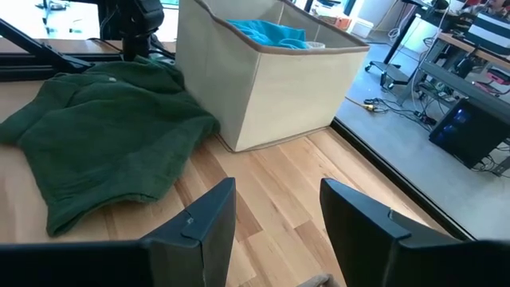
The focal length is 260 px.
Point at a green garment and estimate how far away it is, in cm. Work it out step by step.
Pixel: (112, 126)
Edges: (34, 176), (188, 94)
Size in pixels = √((188 − 34)² + (176 − 94)²) = 174 px
Real size ≈ 29.3 cm
Depth = focal length × real size ÷ size in pixels = 260 × 29.3 ÷ 174 = 43.8 cm
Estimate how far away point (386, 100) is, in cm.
312.6
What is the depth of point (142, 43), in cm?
56.2
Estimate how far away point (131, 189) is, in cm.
32.3
